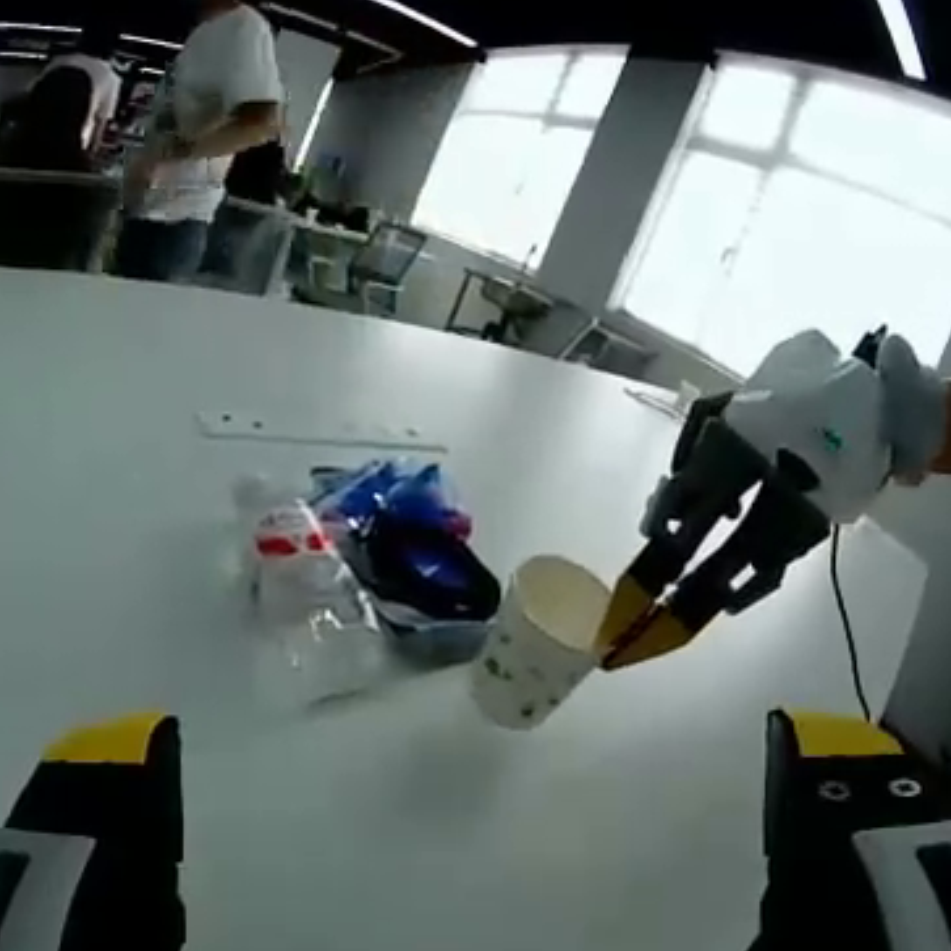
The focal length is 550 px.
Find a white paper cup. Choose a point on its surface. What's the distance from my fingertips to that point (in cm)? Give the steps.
Where the fingertips would meet: pixel (462, 692), depth ≈ 12.4 cm
White paper cup: pixel (538, 658), depth ≈ 25.7 cm
Ahead = object depth − fingertip depth = 25.7 − 12.4 = 13.3 cm
Right of the fingertips ≈ 3.4 cm
Down from the fingertips ≈ 3.7 cm
Straight-line distance = √(ahead² + right² + down²) = √(13.3² + 3.4² + 3.7²) = 14.2 cm
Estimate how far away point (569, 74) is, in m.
3.166
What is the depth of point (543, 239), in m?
3.373
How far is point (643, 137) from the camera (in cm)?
268.4
